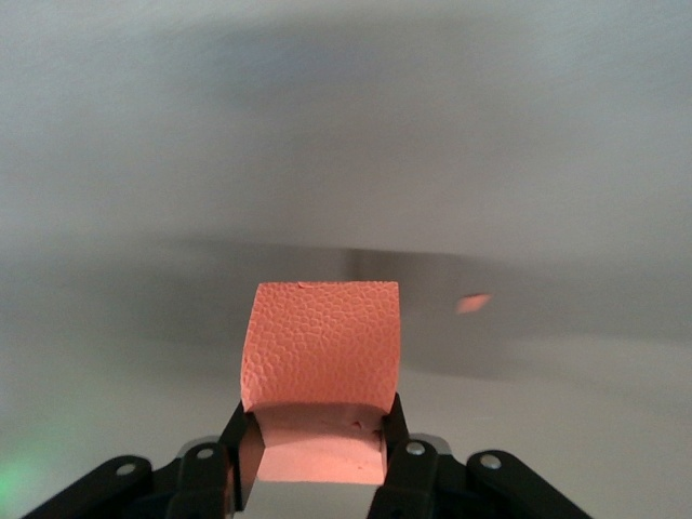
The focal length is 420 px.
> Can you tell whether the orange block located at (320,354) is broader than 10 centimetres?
no
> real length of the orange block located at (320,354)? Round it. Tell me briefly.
Maybe 8 centimetres.
